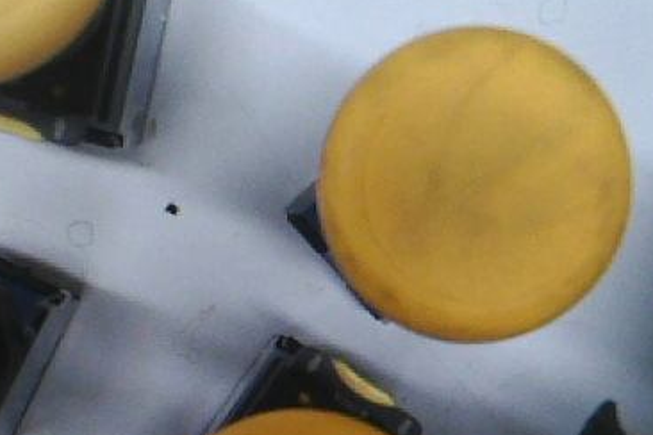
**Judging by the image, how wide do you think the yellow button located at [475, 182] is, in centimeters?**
~3.8 centimeters

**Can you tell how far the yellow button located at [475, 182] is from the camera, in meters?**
~0.105 meters

